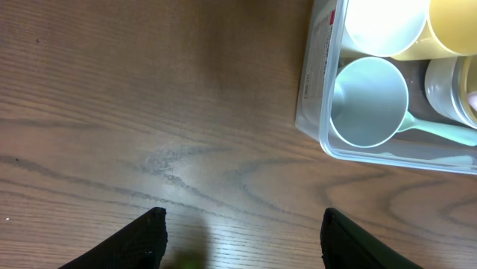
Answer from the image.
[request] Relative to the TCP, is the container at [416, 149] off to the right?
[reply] yes
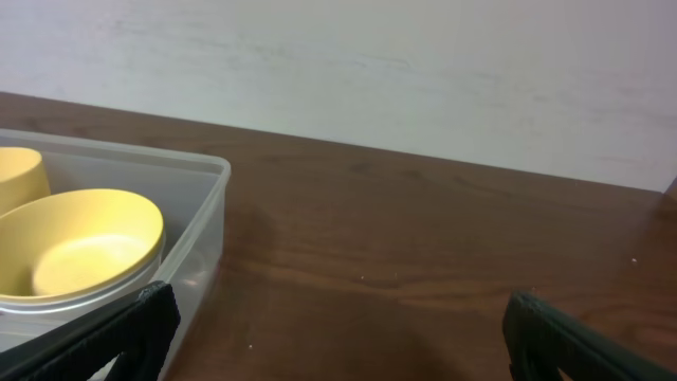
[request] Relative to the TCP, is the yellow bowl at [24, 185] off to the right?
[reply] no
